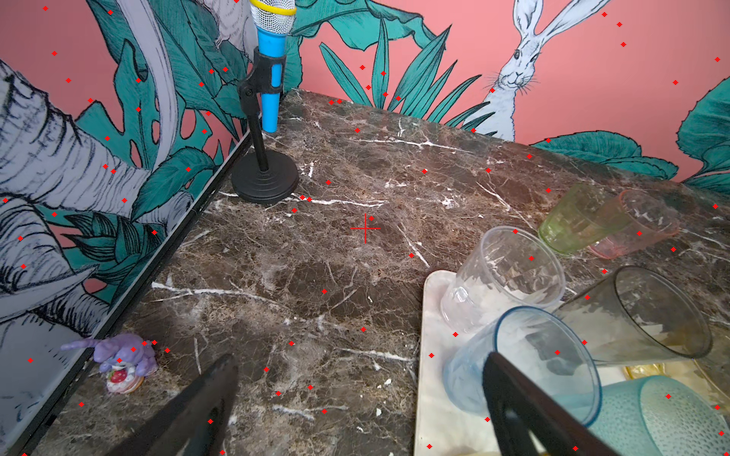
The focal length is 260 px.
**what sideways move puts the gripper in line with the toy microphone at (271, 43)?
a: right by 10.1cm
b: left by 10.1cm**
b

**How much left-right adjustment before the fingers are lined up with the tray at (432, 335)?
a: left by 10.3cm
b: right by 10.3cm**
b

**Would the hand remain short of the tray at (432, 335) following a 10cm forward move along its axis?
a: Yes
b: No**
a

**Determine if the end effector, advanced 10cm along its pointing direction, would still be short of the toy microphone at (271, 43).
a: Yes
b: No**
a

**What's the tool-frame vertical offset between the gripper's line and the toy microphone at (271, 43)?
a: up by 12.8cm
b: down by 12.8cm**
a

